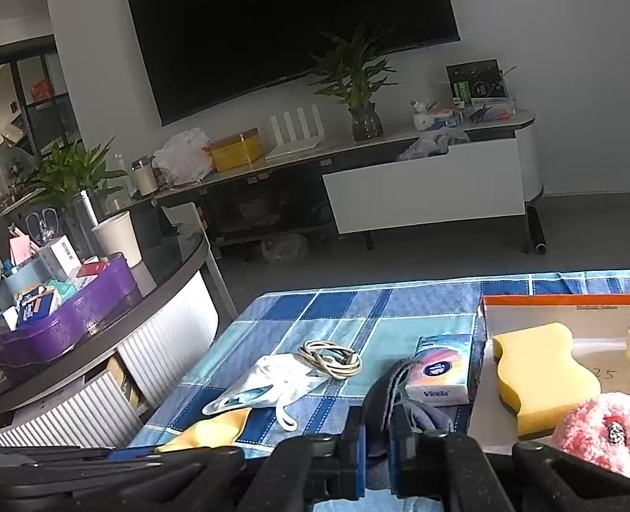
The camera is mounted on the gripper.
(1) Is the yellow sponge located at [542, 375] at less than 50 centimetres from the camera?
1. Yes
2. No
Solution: 1. Yes
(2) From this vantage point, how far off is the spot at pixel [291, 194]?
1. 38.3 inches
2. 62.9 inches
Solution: 2. 62.9 inches
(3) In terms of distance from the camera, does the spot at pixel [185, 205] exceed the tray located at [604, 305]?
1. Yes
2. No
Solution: 1. Yes
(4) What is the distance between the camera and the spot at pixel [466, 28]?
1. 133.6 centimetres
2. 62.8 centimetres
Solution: 1. 133.6 centimetres
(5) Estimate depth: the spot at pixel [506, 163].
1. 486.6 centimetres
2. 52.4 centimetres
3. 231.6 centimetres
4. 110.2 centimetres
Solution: 4. 110.2 centimetres
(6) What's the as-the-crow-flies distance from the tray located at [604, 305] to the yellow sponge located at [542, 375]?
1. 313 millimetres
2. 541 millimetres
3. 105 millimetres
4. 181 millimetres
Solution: 3. 105 millimetres
